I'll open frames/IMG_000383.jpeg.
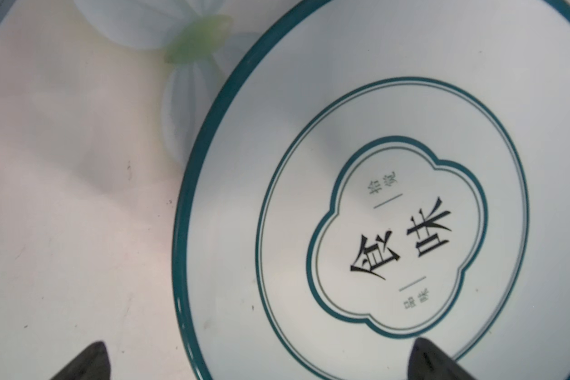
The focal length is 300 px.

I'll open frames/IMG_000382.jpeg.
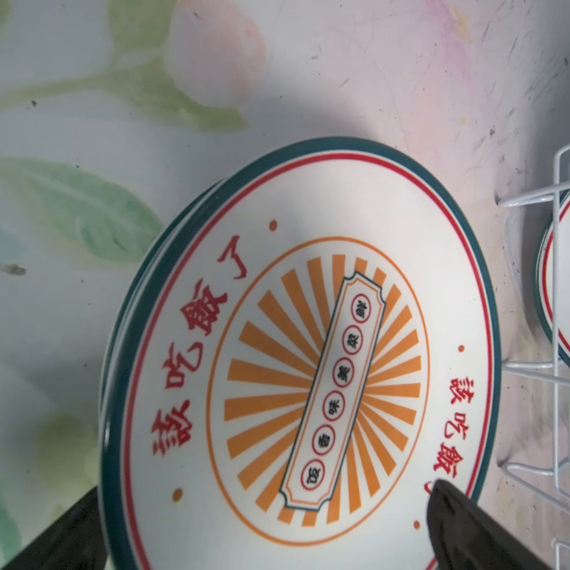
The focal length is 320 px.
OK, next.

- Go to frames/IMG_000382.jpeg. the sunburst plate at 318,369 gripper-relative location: 2.1 cm right; 1.2 cm up; 4.1 cm forward
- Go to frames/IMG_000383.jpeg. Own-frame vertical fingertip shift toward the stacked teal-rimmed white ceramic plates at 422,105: up
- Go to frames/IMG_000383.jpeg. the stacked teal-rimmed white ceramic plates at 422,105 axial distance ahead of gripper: 6.3 cm
